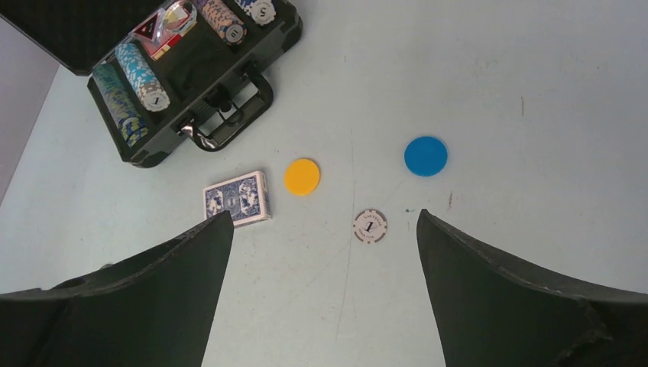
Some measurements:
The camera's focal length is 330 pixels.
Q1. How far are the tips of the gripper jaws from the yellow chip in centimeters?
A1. 29.1 centimeters

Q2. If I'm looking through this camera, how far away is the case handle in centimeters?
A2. 47.6 centimeters

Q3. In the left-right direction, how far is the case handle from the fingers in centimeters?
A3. Left: 16.3 centimeters

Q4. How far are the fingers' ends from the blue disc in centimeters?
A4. 28.2 centimeters

